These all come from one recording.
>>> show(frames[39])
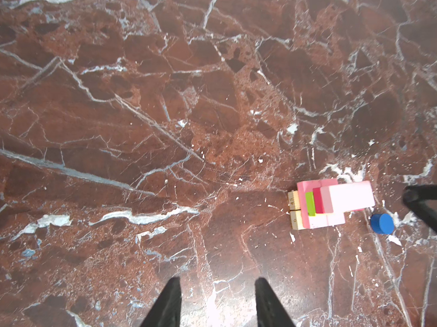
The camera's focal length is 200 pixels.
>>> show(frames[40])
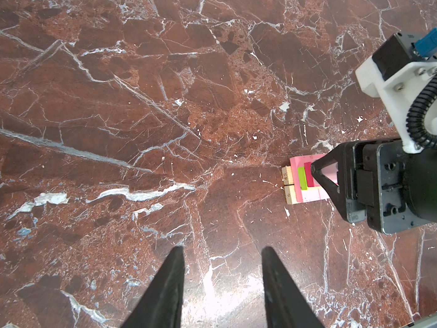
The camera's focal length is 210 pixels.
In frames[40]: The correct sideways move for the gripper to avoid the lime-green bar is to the left.
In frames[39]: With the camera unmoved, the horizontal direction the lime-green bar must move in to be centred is left.
